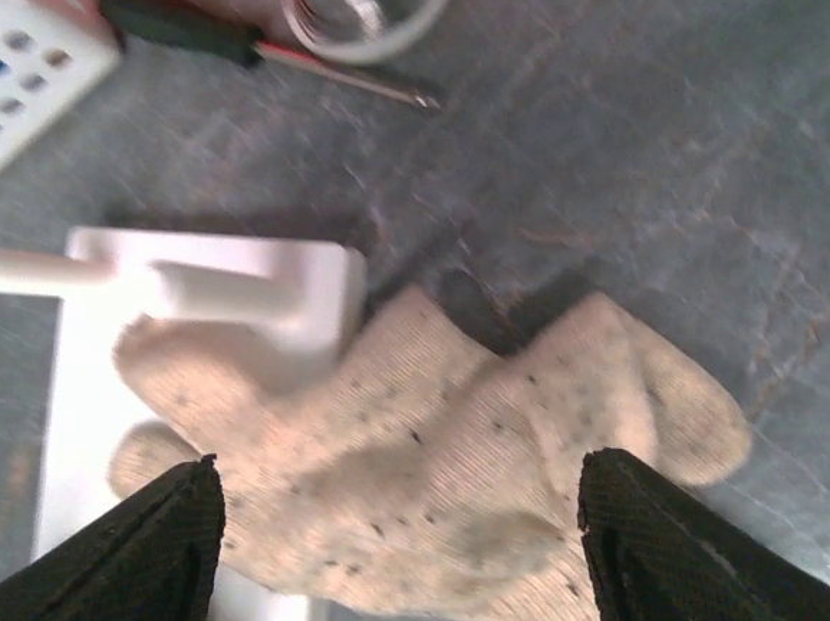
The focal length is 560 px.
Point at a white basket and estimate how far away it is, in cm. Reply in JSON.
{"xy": [19, 45], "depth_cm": 19.4}
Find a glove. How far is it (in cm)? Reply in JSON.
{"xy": [405, 488], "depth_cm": 15.0}
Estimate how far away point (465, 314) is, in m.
0.172
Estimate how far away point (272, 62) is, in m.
0.202
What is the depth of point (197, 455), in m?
0.188
